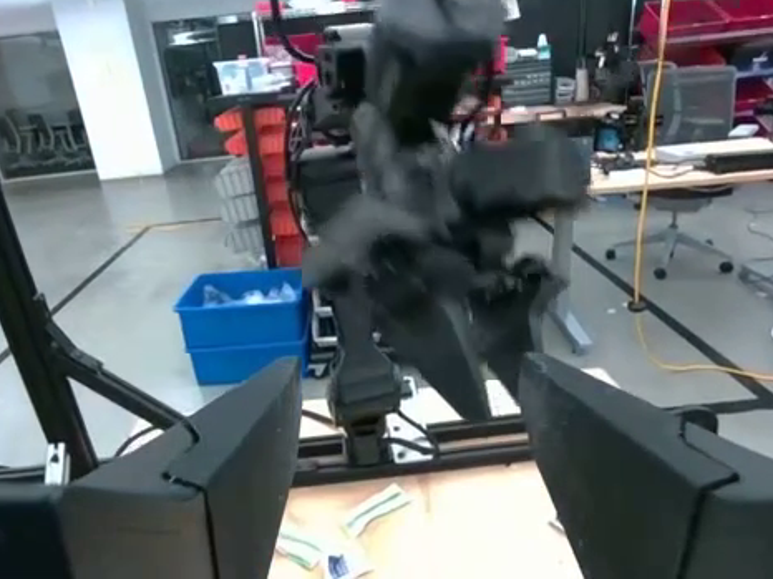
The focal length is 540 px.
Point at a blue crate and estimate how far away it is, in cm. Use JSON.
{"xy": [264, 322], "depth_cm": 235.8}
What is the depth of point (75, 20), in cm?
530.0
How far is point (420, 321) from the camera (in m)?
0.257
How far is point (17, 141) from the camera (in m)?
5.768
